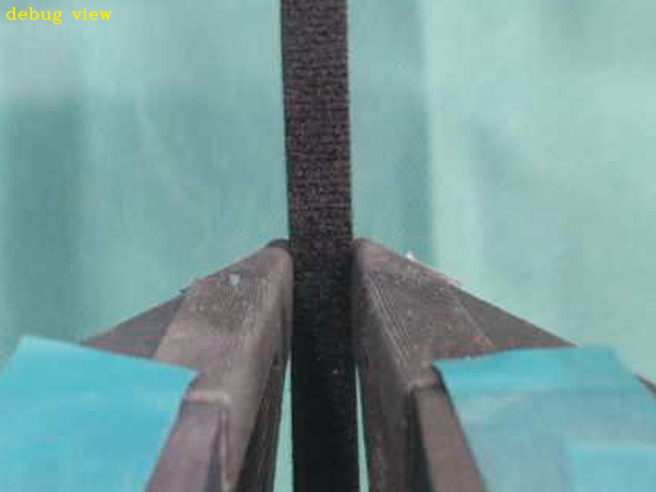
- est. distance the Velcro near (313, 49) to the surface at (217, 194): 7.2 cm
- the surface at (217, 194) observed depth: 20.7 cm
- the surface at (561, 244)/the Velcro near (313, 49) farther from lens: The surface at (561, 244)
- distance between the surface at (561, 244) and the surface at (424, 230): 2.9 cm
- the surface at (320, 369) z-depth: 14.9 cm
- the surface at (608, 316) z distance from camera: 21.1 cm
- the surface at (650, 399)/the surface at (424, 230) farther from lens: The surface at (424, 230)
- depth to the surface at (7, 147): 20.6 cm
